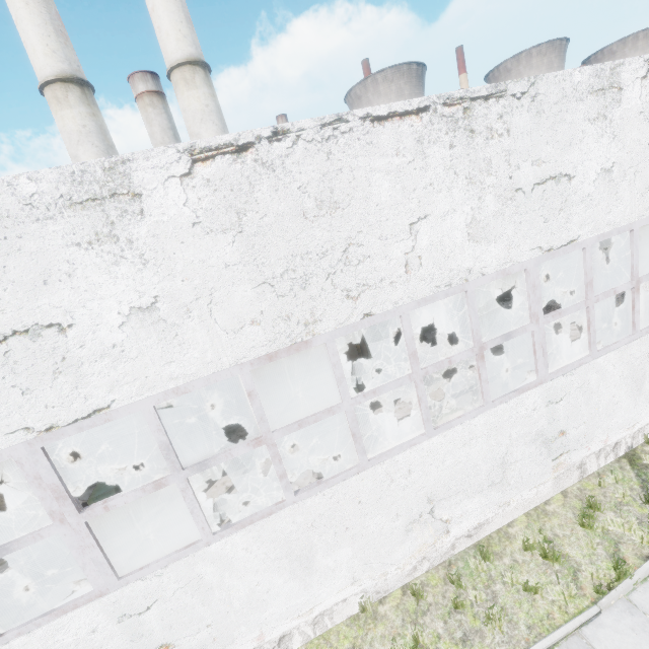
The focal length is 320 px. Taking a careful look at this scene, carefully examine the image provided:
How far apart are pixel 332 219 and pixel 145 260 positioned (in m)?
2.45

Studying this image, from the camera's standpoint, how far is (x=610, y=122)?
571cm

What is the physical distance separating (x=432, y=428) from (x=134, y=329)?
4937 mm

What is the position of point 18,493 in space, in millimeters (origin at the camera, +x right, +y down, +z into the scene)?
(-11785, 6508, 12508)

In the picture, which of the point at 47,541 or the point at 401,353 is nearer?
the point at 47,541

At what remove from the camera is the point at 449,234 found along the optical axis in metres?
5.13

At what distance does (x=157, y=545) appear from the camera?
8.57m

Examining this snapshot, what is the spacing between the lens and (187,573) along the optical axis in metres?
4.79

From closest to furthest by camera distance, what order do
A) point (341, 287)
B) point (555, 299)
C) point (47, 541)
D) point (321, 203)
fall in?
1. point (321, 203)
2. point (341, 287)
3. point (47, 541)
4. point (555, 299)

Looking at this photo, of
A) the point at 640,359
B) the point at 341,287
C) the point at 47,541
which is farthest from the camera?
the point at 47,541

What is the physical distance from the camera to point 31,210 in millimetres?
3520

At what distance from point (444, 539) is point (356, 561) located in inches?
72.7

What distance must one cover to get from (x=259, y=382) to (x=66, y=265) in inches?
562

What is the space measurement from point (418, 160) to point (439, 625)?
294 inches

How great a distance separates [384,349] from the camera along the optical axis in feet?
41.7

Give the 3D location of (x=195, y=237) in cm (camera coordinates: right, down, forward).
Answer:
(-161, -108, 405)

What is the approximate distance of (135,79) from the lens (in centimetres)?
5744

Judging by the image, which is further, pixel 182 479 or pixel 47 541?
pixel 47 541

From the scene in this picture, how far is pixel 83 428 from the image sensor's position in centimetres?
407

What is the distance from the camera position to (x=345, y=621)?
583cm

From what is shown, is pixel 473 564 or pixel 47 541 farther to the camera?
pixel 47 541

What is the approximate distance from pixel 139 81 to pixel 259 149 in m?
74.4

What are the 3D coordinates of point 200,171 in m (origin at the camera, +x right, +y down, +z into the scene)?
(-1.51, -1.85, 3.94)
